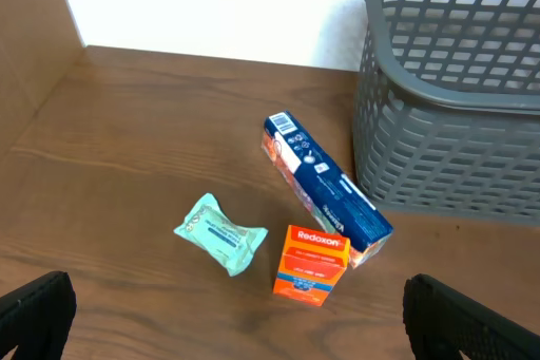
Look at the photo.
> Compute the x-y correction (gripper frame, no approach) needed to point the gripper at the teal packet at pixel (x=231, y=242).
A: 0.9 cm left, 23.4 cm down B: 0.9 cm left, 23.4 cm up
A
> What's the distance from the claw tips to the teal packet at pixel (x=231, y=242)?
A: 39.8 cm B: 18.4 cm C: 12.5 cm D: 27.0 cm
A
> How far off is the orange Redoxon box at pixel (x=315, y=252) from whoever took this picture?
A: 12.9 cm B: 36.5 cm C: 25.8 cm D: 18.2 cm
B
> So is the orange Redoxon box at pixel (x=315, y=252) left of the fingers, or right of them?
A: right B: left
A
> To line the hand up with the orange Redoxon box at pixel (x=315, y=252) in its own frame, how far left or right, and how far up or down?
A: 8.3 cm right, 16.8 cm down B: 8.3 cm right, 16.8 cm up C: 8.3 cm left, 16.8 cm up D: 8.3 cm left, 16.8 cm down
A
